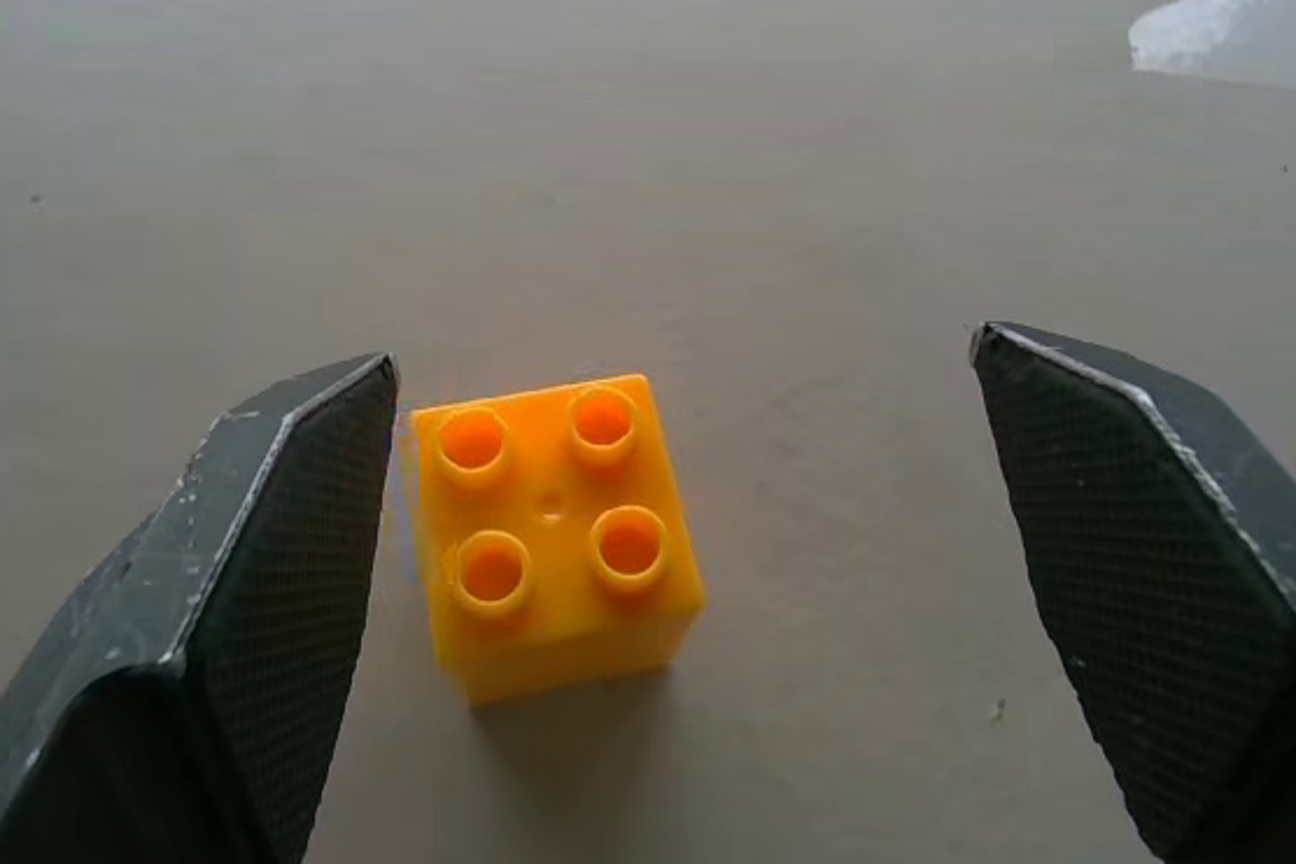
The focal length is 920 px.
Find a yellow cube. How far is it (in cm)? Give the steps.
Position in the image: (553, 534)
Opposite edges: (419, 563), (684, 511)
Size in pixels = √((684 − 419)² + (563 − 511)²) = 270 px
True size ≈ 3.4 cm
Depth = focal length × true size ÷ size in pixels = 920 × 3.4 ÷ 270 = 11.6 cm
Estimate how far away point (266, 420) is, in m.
0.07
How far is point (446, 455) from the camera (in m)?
0.12
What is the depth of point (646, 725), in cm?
13.2
